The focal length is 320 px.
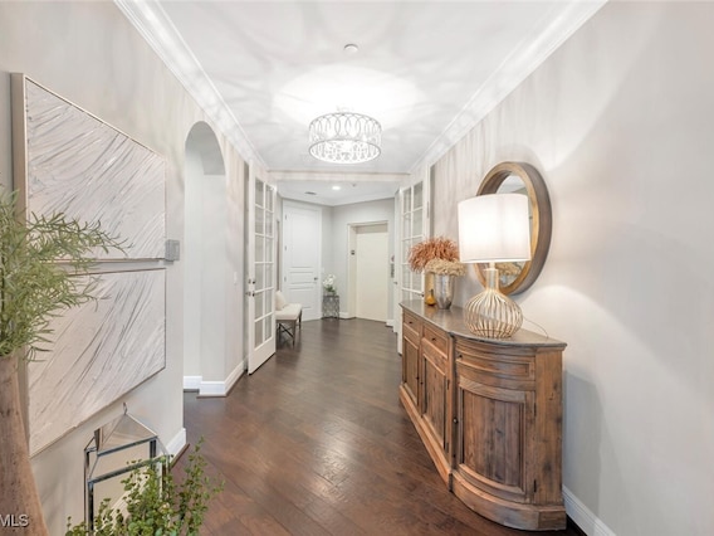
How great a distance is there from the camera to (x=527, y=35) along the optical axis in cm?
181

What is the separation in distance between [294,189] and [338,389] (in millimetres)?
3777

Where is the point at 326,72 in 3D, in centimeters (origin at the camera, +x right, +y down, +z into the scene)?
(-22, -133, 214)

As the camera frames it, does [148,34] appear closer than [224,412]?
Yes

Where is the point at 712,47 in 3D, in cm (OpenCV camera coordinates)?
(120, -75, 112)

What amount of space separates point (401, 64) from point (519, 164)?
99 centimetres

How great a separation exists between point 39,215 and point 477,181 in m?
2.72

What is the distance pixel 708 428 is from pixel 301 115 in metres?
3.01

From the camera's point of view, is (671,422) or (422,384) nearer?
(671,422)

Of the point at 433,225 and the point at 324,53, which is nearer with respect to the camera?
the point at 324,53

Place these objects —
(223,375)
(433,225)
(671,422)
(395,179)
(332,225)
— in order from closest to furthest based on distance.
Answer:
(671,422)
(223,375)
(433,225)
(395,179)
(332,225)

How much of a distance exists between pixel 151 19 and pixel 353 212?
17.4 feet

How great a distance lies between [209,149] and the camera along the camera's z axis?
276 cm

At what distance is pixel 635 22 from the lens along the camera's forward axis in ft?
4.49

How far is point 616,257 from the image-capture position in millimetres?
1436

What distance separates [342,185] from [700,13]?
4.30 metres

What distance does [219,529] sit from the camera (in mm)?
1494

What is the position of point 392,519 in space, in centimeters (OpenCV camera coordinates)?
(18, 127, 160)

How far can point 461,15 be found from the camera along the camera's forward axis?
167 cm

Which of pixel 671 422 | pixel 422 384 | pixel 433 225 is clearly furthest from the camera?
pixel 433 225

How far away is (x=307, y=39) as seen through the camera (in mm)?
1810

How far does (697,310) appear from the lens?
1.14 meters

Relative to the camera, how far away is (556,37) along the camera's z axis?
5.77ft
